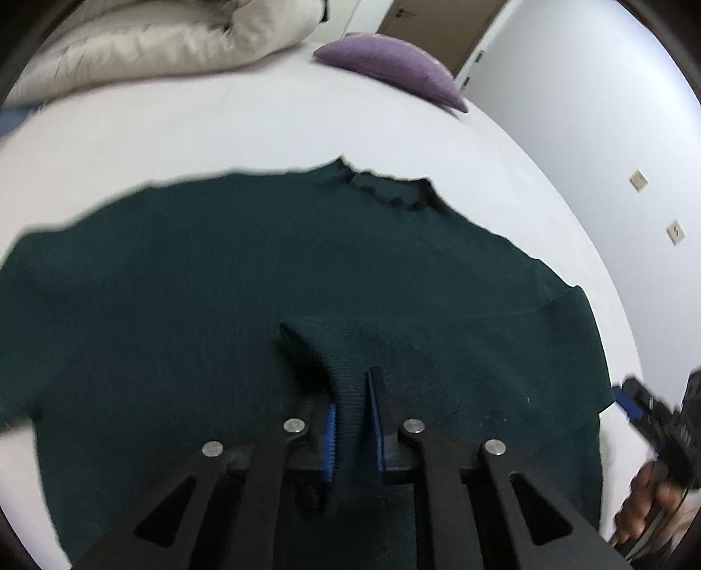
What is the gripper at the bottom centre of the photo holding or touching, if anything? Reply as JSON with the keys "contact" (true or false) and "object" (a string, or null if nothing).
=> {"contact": true, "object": "dark green garment"}
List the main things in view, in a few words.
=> Garment, bed, cushion, rolled bedding, door, wall switches, grippers, hand
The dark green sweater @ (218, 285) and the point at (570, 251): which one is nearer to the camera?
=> The dark green sweater @ (218, 285).
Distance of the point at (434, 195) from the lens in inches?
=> About 9.4 in.
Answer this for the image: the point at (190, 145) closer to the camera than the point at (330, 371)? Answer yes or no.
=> No.
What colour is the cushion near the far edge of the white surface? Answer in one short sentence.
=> The cushion is purple.
